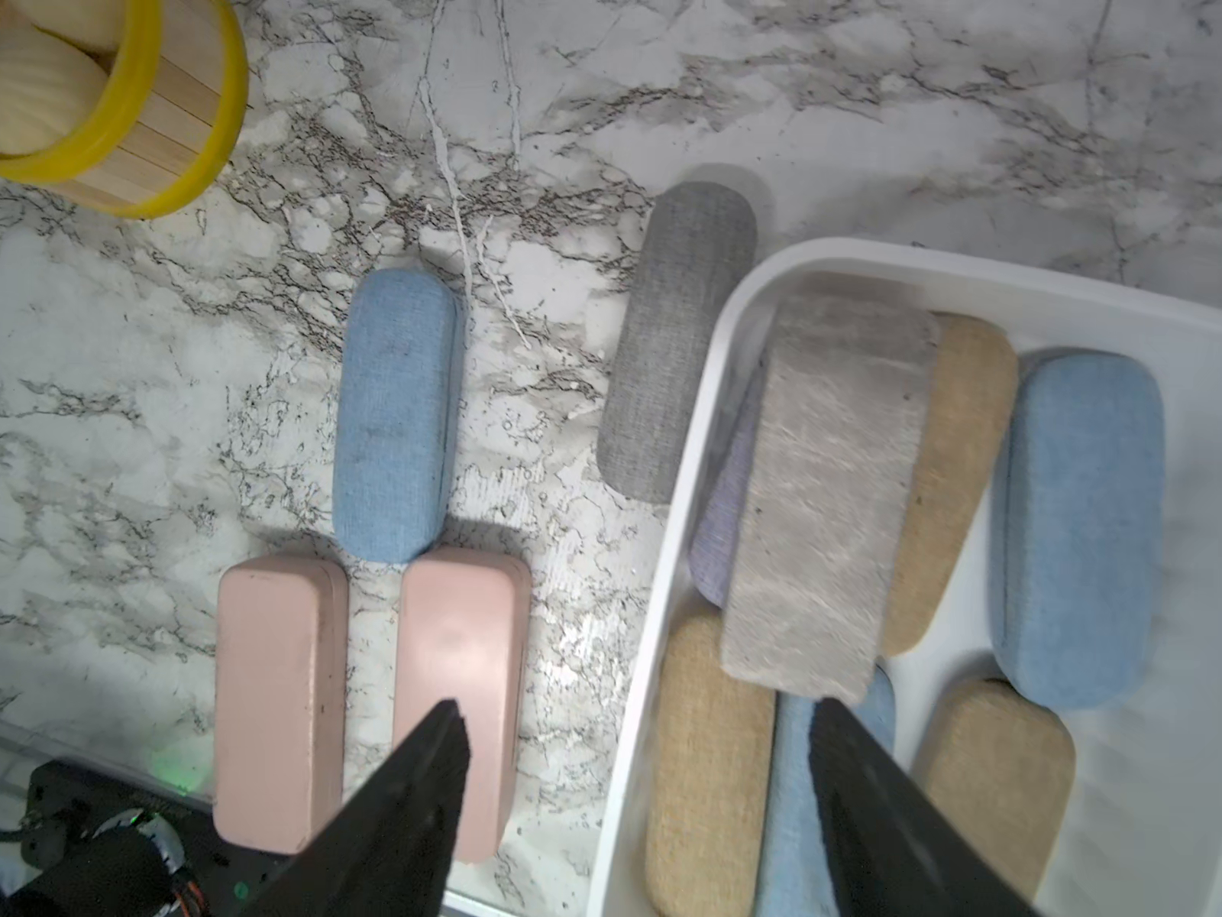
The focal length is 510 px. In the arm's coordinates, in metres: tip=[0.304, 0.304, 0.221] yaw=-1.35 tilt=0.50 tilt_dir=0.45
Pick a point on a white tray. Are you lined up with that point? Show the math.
White tray: pixel (1162, 861)
Spot straight below the gripper: (681, 574)
Error right in the picture ≈ 0.206 m
Error up in the picture ≈ -0.110 m
Picture right, in the arm's axes = (cos(yaw), sin(yaw)) = (cos(-1.35), sin(-1.35)) = (0.219, -0.976)
Picture up, in the arm's axes = (-sin(yaw), cos(yaw)) = (0.976, 0.219)
Move = error right × picture right + error up × picture up = 0.206 × (0.219, -0.976) + (-0.110) × (0.976, 0.219) = (-0.062, -0.225) m
New position = tip + move = (0.304, 0.304) + (-0.062, -0.225) = (0.242, 0.079) m
Length of the move = √((-0.062)² + (-0.225)²) = 0.233 m
Lined up (within 0.02 m)? 0.233 ≥ 0.02, so no
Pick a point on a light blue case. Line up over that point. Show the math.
Light blue case: pixel (404, 329)
Spot straight below the gripper: (681, 574)
Error right in the picture ≈ -0.155 m
Error up in the picture ≈ 0.116 m
Picture right, in the arm's axes = (cos(yaw), sin(yaw)) = (cos(-1.35), sin(-1.35)) = (0.219, -0.976)
Picture up, in the arm's axes = (-sin(yaw), cos(yaw)) = (0.976, 0.219)
Move = error right × picture right + error up × picture up = -0.155 × (0.219, -0.976) + 0.116 × (0.976, 0.219) = (0.079, 0.177) m
New position = tip + move = (0.304, 0.304) + (0.079, 0.177) = (0.383, 0.481) m
Length of the move = √(0.079² + 0.177²) = 0.194 m
Lined up before moving (within 0.02 m)? 0.194 ≥ 0.02, so no
